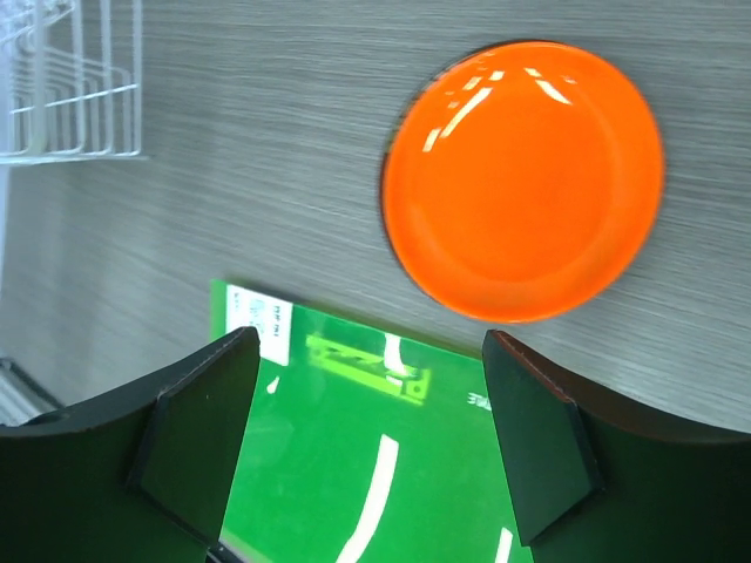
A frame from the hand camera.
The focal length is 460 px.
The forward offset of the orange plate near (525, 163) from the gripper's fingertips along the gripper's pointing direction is 13.5 centimetres.
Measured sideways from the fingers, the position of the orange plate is 8.6 centimetres to the right.
